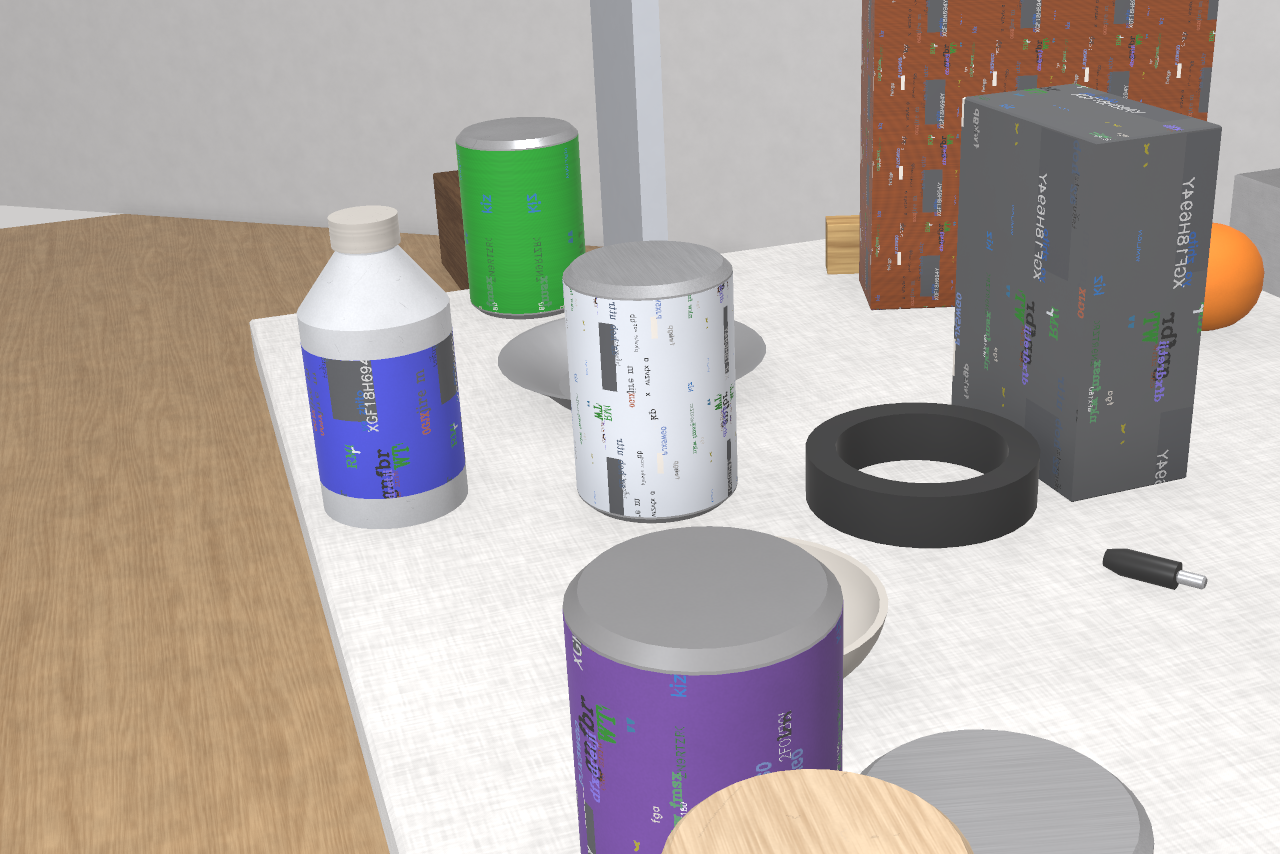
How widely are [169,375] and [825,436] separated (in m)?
3.07

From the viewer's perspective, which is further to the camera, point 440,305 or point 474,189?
point 474,189

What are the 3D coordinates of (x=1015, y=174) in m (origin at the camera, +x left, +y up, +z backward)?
(-0.165, 0.111, -0.682)

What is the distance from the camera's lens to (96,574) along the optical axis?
8.744ft

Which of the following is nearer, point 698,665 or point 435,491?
point 698,665

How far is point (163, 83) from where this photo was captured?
466.4cm

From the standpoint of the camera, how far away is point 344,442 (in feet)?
2.23

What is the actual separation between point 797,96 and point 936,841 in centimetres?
377.4

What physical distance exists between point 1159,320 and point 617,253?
0.773 feet

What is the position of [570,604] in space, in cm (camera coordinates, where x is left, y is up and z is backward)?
(1.8, -4.6, -40.6)

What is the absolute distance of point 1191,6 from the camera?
861 millimetres

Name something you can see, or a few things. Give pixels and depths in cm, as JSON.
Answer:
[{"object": "box", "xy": [1084, 279], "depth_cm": 64.6}]

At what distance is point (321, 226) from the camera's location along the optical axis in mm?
4654

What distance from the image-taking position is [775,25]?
3.91m

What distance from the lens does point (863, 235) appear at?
953mm

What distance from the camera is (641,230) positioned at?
3.35m

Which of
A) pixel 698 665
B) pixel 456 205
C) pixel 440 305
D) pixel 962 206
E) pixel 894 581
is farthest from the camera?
pixel 456 205

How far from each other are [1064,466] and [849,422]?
0.10m
